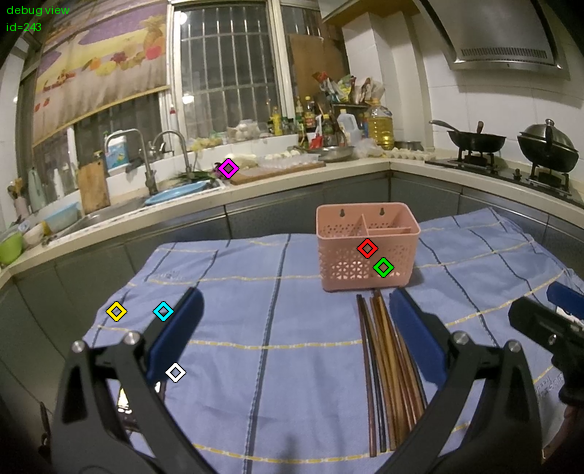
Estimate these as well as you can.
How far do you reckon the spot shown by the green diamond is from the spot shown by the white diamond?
approx. 34.6 cm

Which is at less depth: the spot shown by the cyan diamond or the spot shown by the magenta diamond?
the spot shown by the cyan diamond

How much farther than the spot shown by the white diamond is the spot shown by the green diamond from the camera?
approx. 10.7 cm

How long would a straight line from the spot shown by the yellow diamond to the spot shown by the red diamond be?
approx. 48.0 cm

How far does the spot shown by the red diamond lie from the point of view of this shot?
approx. 32.1 cm

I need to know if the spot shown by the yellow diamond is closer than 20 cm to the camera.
no

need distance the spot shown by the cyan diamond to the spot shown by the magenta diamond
approx. 78.5 cm

